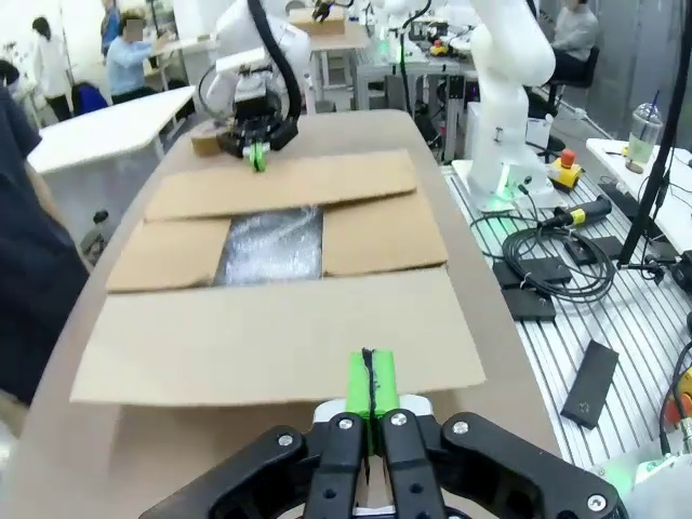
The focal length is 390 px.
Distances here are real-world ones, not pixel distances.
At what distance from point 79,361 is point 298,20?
246.7cm

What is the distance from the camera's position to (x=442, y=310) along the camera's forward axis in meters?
0.316

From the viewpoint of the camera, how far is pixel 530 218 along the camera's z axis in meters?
0.802

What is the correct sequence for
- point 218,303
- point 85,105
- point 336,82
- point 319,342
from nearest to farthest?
point 319,342 < point 218,303 < point 85,105 < point 336,82

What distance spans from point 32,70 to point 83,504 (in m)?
5.181

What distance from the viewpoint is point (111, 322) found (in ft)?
1.062

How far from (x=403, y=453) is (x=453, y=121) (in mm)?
2589

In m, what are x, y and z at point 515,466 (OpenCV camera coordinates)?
(0.047, 0.055, 0.089)

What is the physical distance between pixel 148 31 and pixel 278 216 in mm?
4616

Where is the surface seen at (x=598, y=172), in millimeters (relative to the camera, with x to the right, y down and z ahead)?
(1983, -700, 2516)

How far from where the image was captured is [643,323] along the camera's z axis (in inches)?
22.25

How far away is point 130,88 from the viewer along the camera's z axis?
3011 millimetres

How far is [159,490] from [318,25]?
2.554 metres

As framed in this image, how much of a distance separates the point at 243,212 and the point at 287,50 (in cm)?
30.9

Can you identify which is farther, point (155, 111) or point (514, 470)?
point (155, 111)

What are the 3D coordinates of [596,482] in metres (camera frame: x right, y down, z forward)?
(0.065, 0.056, 0.073)

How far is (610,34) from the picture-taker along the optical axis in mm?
2588

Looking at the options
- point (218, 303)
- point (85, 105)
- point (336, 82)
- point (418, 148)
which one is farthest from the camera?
point (336, 82)

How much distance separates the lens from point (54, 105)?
320.3 centimetres

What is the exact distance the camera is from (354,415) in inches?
4.73

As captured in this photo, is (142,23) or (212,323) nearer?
(212,323)

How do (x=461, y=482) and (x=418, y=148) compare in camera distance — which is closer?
(x=461, y=482)

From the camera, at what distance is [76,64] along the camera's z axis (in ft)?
12.992
